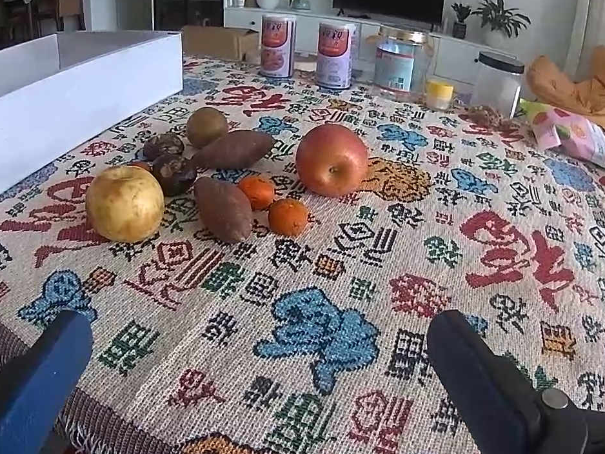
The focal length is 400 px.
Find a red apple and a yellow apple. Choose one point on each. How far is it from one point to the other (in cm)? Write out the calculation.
Red apple: at (332, 160), depth ≈ 34.1 cm
Yellow apple: at (124, 202), depth ≈ 27.9 cm
Difference in the image plane ≈ 16.6 cm
Depth difference = 34.1 - 27.9 = 6.2 cm
Distance = √(difference in the image plane² + depth difference²) = √(16.6² + 6.2²) = 17.7 cm
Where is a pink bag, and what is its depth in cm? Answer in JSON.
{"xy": [574, 136], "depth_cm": 47.7}
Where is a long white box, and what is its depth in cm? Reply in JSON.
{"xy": [19, 149], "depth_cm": 36.9}
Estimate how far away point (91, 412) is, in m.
0.185
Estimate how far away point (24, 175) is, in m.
0.383
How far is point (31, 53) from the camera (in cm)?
63.3
